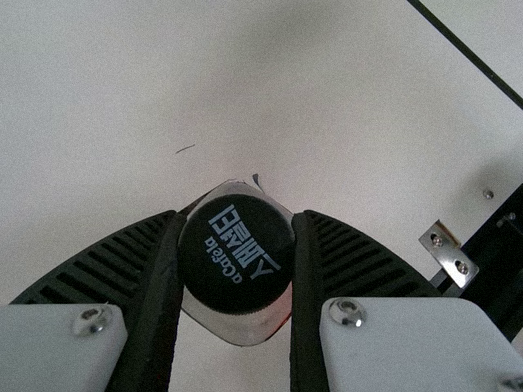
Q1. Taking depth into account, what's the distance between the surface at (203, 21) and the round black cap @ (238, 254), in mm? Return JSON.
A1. {"value_mm": 381}

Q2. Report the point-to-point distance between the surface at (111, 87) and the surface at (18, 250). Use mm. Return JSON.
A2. {"value_mm": 191}

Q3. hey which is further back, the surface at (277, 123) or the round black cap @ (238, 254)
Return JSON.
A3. {"value": "surface at (277, 123)"}

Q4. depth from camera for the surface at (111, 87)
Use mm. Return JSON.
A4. {"value_mm": 355}

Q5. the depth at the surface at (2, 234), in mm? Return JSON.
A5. {"value_mm": 296}

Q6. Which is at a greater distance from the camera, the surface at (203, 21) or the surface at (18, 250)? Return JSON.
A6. {"value": "surface at (203, 21)"}

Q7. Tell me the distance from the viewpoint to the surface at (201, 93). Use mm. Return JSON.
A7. {"value_mm": 368}

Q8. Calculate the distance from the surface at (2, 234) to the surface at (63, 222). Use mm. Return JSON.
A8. {"value_mm": 53}

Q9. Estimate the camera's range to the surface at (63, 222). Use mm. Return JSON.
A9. {"value_mm": 306}

